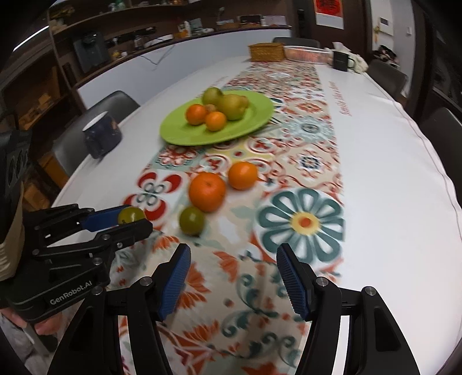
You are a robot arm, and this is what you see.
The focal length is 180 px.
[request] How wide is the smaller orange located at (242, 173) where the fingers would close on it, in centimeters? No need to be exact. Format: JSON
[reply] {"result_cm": 3}
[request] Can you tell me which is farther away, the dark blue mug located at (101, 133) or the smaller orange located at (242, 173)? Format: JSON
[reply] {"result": "dark blue mug"}
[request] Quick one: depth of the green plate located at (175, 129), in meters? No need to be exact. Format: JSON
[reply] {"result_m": 0.30}
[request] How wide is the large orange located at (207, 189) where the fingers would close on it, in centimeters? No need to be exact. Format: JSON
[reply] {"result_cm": 4}
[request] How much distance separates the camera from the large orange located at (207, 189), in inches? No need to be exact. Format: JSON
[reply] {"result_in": 7}
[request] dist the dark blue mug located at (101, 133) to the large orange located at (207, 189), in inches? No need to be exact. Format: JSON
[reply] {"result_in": 13}
